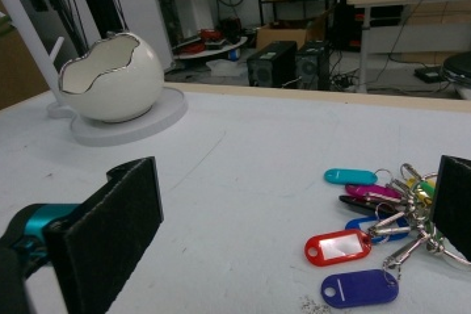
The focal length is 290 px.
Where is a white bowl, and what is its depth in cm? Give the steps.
Position in the image: (110, 80)
Edge pixels: (75, 109), (154, 53)
Apparent span = sqrt((154 - 75)^2 + (109 - 53)^2) = 97 px
Real span: about 12.3 cm
Depth = focal length * real span / apparent span = 290 * 12.3 / 97 = 36.8 cm
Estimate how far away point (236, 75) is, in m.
2.451
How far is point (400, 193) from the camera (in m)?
0.225
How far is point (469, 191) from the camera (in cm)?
8.0
